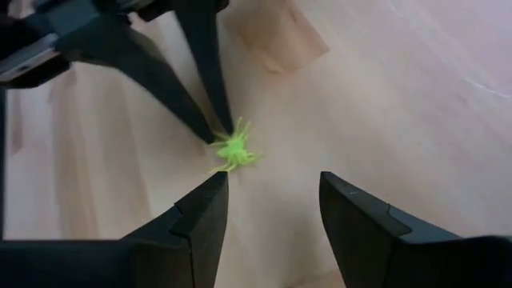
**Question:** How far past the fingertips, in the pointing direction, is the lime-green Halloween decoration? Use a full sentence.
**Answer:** Ignoring sideways offset, the lime-green Halloween decoration is ahead of the fingertips along the gripper's axis by 3.2 centimetres.

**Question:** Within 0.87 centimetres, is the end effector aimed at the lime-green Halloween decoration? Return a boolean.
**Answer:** false

